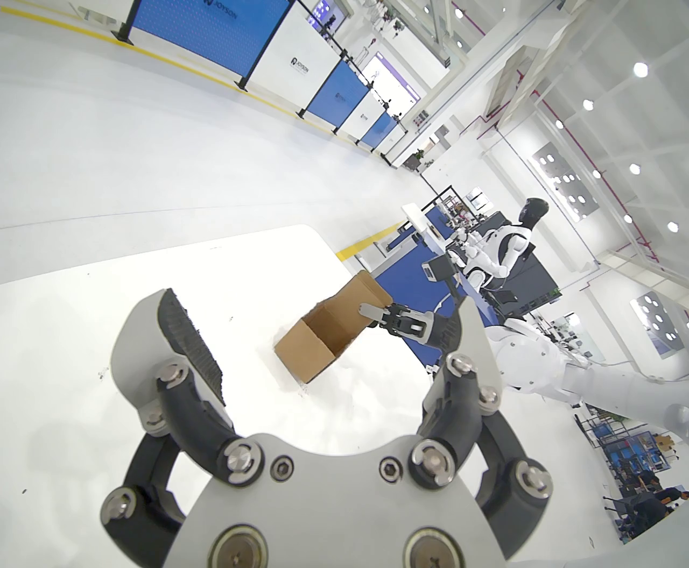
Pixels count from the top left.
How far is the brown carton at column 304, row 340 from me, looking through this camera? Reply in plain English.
The z-distance from the camera to the brown carton at column 304, row 340 is 40.5 centimeters.
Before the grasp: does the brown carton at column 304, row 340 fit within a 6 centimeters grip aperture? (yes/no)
No.
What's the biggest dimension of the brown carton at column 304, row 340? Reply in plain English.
The estimated length of the brown carton at column 304, row 340 is 20.7 centimeters.
